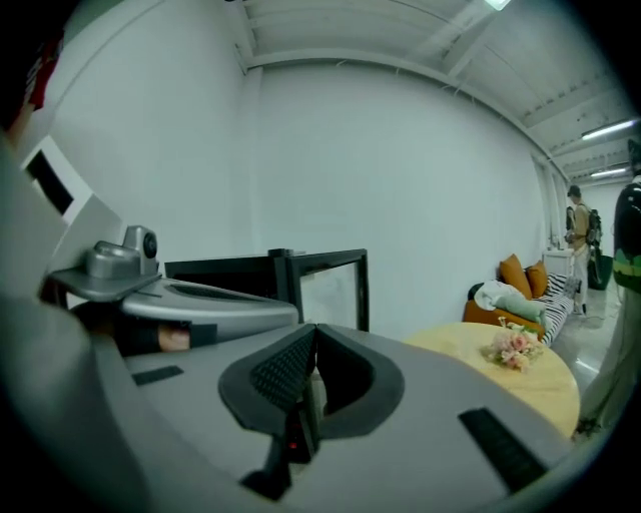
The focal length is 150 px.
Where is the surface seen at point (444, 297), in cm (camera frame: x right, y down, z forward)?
(94.1, 34.5, 93.6)

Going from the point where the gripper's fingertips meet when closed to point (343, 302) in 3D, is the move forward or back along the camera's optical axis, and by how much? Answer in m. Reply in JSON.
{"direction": "forward", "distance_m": 0.374}

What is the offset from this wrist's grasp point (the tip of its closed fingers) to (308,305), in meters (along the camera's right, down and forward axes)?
(-0.019, 0.072, 0.237)

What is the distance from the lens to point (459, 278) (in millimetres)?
927

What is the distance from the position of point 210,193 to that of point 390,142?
1.183 m

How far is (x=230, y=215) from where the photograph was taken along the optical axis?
88.0cm

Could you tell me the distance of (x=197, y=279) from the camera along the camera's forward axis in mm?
335

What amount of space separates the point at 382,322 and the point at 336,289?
28.70 inches

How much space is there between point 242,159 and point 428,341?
4.496 ft

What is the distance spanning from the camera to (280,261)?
268 millimetres

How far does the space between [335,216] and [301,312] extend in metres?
0.720

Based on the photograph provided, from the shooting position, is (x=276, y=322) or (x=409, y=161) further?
(x=409, y=161)

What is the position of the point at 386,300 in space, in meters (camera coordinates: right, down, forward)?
(0.440, 0.323, 0.938)

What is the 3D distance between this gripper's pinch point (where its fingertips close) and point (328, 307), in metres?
0.328

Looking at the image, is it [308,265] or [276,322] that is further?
[308,265]

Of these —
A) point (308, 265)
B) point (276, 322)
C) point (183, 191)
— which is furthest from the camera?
point (183, 191)

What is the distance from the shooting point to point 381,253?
92.0 cm

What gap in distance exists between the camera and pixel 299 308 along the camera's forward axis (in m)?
0.270

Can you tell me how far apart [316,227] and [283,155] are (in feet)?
1.740

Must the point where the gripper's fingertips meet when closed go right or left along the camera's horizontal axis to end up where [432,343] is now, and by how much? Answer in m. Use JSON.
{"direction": "right", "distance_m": 0.392}

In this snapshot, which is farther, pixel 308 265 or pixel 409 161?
pixel 409 161

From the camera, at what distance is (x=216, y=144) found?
2.193 feet

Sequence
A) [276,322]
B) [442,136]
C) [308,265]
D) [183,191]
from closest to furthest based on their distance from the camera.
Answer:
[276,322] → [308,265] → [183,191] → [442,136]

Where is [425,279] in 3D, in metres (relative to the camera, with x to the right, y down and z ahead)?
(0.734, 0.192, 0.929)

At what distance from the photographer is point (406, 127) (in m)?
0.871

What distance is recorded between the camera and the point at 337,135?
0.876 metres

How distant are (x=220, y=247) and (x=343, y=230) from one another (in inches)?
28.22
